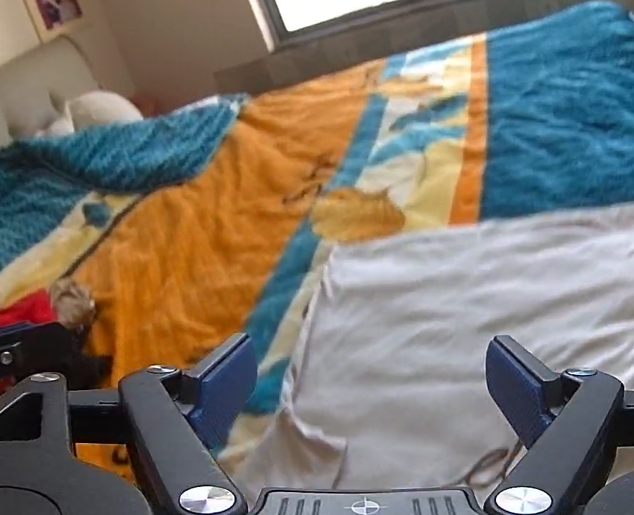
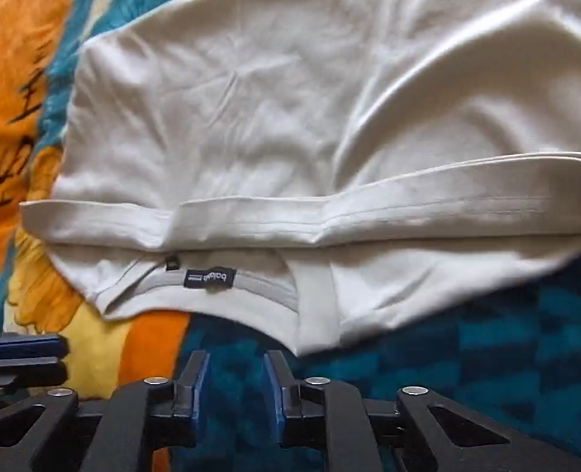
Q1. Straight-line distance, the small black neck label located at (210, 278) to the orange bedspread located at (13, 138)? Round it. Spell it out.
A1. Forty centimetres.

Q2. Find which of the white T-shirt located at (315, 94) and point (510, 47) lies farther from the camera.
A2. The white T-shirt located at (315, 94).

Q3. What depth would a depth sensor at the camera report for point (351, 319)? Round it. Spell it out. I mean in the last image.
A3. Nineteen centimetres.

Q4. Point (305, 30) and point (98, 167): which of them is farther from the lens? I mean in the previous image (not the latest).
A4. Point (305, 30).

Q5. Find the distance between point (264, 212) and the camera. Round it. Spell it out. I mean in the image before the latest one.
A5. One hundred three centimetres.

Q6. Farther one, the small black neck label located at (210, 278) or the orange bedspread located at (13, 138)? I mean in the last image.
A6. The orange bedspread.

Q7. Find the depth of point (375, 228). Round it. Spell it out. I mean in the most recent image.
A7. Twenty-one centimetres.

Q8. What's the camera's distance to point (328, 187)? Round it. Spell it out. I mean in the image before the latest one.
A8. One hundred one centimetres.

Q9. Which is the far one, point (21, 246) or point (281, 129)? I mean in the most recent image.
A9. Point (21, 246).

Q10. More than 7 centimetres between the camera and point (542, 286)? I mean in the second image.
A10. Yep.

